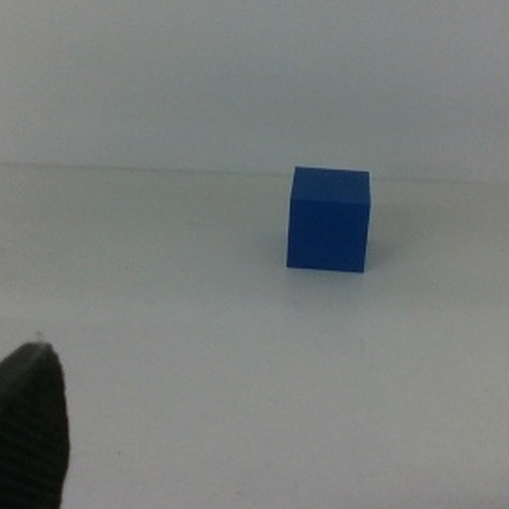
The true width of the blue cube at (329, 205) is 1.9 inches.
